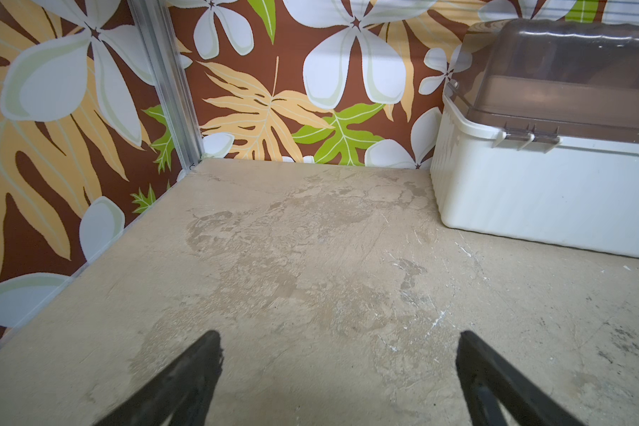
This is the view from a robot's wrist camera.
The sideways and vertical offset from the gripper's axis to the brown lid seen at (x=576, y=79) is 22.3 cm to the right and 8.9 cm up.
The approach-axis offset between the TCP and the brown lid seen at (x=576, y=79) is 18.4 cm.
